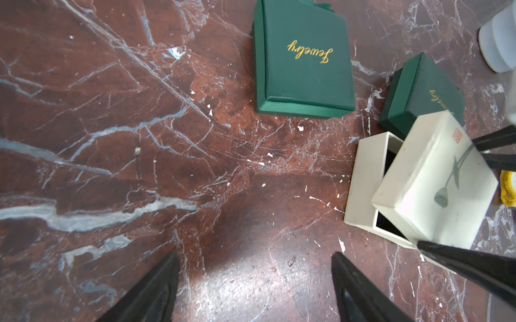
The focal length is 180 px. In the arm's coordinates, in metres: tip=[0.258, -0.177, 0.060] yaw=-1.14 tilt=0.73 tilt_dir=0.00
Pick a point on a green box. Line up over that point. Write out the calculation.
Green box: at (305, 85)
Going straight down, the gripper lands at: (234, 241)
Gap right in the image: about 0.045 m
Gap up in the image: about 0.112 m
Image right, in the arm's axes = (cos(yaw), sin(yaw)) = (cos(-1.14), sin(-1.14)) = (0.418, -0.909)
Image up, in the arm's axes = (-sin(yaw), cos(yaw)) = (0.909, 0.418)
Move = gap right * image right + gap up * image up = 0.045 * (0.418, -0.909) + 0.112 * (0.909, 0.418) = (0.121, 0.006) m
New position = tip + move = (0.258, -0.177) + (0.121, 0.006) = (0.379, -0.171) m
Distance to move = sqrt(0.121^2 + 0.006^2) = 0.121 m
Lined up to begin with (within 0.02 m)? 0.121 >= 0.02, so no
